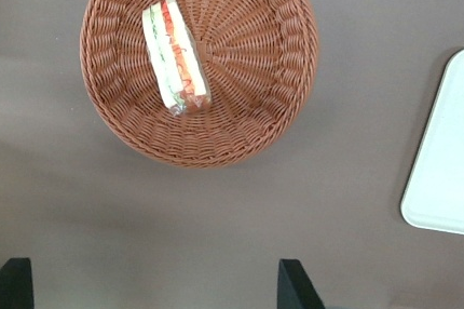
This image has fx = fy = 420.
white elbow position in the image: no white elbow in this image
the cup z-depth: no cup in this image
